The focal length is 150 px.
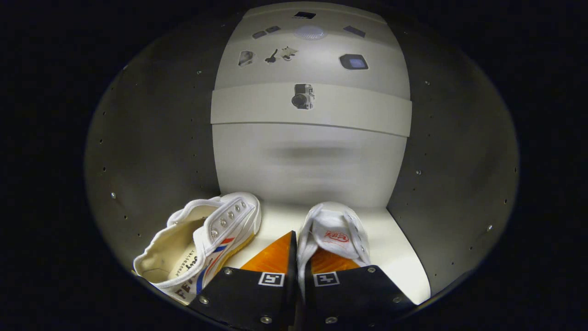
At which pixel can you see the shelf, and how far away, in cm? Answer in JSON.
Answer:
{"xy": [395, 258], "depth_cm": 13.3}

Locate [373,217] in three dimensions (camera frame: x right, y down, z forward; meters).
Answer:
(0.132, 0.092, 0.230)

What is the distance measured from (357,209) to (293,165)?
0.145m

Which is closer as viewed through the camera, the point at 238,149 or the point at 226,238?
the point at 226,238

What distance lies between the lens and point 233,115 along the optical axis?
204mm

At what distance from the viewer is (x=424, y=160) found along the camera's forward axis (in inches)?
5.98

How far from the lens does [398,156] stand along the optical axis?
0.674 feet

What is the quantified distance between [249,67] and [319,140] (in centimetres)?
18.1

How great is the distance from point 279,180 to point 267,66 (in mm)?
214

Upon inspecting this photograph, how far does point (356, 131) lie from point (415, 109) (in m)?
0.114

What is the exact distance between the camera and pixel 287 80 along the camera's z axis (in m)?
0.181

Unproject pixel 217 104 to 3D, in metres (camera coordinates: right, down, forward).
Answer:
(-0.133, -0.127, 0.198)

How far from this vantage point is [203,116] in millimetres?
192

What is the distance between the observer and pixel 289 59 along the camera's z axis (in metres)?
0.169

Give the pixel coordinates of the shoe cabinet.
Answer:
(151,151)

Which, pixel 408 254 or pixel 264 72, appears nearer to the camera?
pixel 408 254

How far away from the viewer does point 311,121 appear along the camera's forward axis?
19.9cm

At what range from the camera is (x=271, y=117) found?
20.2cm

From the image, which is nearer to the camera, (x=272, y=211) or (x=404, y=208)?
(x=404, y=208)
